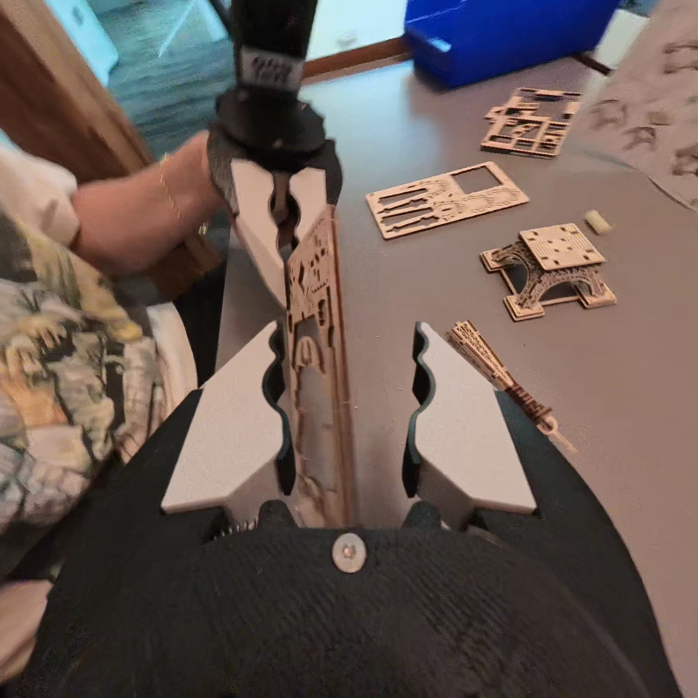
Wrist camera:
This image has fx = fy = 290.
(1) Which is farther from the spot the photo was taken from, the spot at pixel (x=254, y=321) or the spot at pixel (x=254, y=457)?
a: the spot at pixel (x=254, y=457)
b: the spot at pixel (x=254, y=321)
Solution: b: the spot at pixel (x=254, y=321)
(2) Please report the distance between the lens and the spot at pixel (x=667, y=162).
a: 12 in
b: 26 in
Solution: a: 12 in
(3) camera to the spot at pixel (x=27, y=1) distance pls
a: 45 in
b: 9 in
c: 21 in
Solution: c: 21 in
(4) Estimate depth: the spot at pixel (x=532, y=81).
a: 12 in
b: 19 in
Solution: b: 19 in
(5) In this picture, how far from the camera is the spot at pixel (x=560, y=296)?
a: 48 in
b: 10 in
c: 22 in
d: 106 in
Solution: b: 10 in
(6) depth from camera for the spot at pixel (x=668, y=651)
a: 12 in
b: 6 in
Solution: b: 6 in
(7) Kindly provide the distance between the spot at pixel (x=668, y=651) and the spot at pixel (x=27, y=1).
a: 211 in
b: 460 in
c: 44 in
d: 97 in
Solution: c: 44 in
